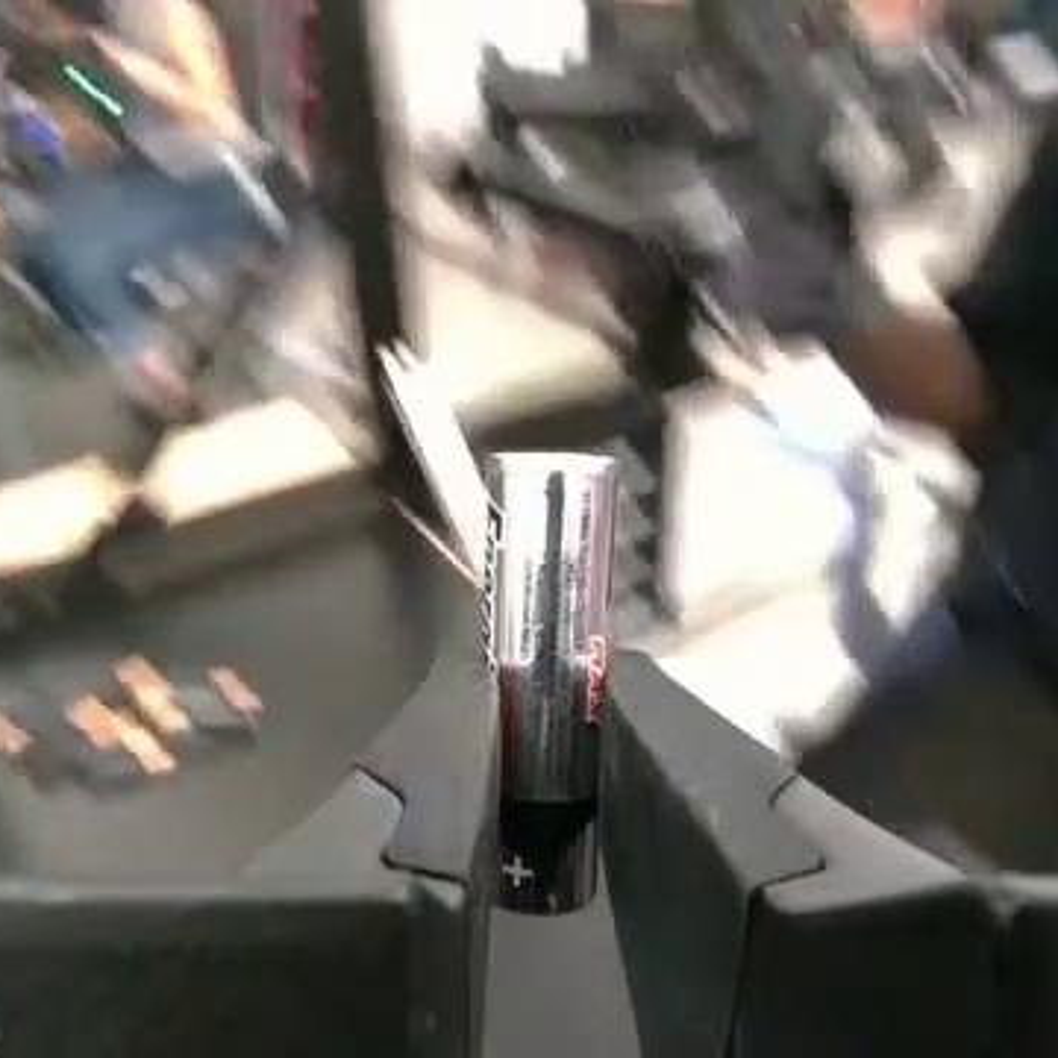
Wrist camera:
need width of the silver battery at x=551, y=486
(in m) 0.013
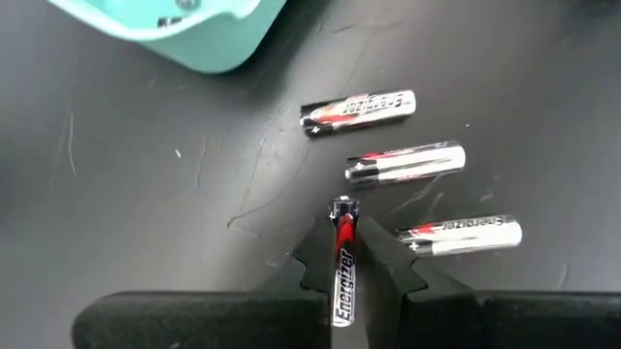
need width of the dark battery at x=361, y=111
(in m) 0.013
